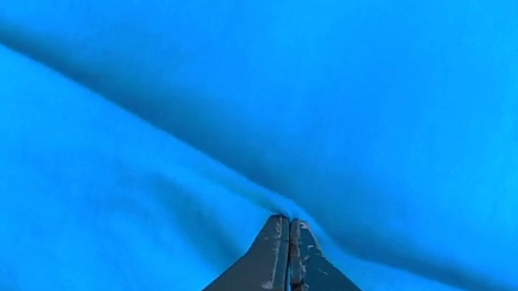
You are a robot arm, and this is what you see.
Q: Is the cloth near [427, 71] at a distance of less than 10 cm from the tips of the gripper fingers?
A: Yes
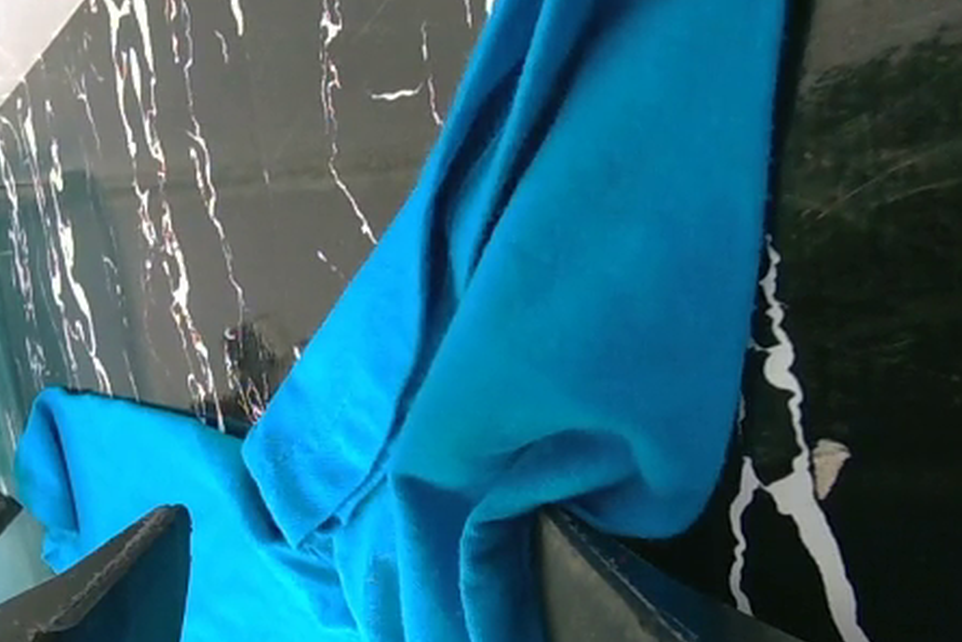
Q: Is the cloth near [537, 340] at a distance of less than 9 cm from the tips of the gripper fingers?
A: Yes
